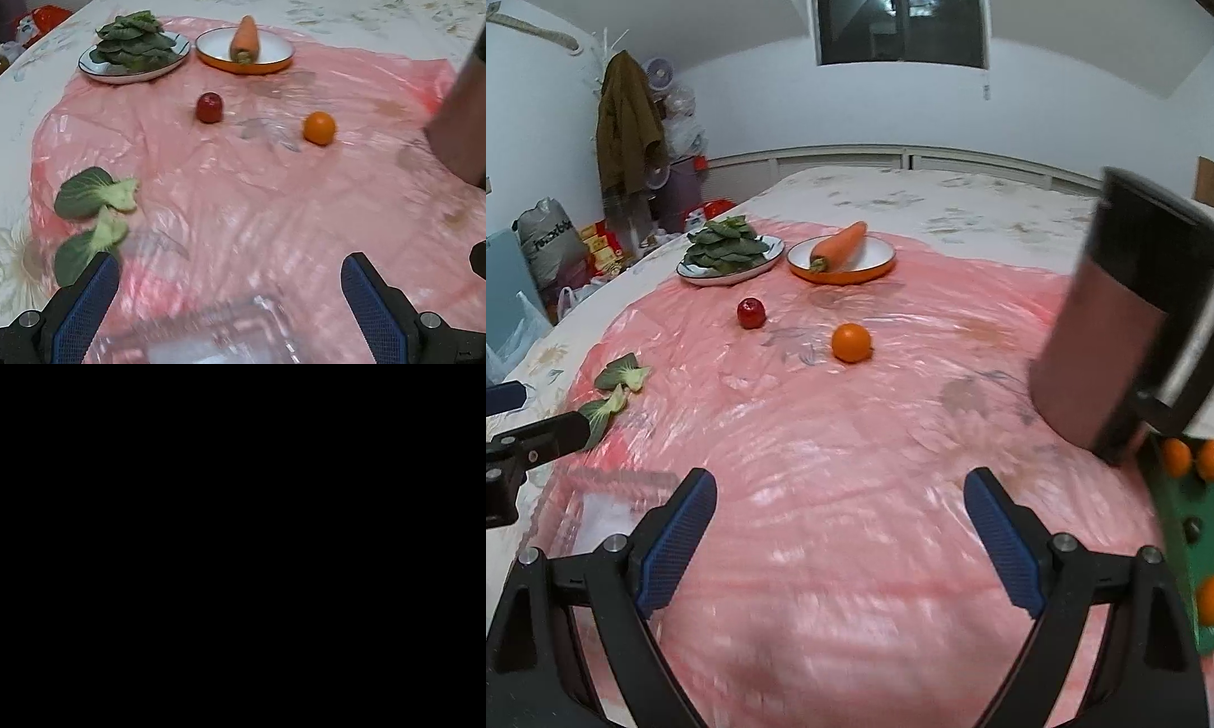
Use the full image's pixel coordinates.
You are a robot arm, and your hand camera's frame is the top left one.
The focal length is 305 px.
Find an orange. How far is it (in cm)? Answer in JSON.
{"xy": [320, 128], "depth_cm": 33.8}
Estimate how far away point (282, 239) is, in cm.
25.3
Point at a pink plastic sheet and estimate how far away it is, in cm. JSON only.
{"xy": [226, 195], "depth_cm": 28.4}
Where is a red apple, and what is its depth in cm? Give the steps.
Position in the image: (209, 107)
Opposite edges: (209, 92), (209, 123)
Size in pixels = 123 - 92 = 31 px
Physical size ≈ 3.7 cm
Depth = focal length · physical size / size in pixels = 305 · 3.7 / 31 = 36.4 cm
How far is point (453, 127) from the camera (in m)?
0.333
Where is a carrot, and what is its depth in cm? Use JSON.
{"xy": [245, 44], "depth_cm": 43.5}
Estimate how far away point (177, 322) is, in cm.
19.9
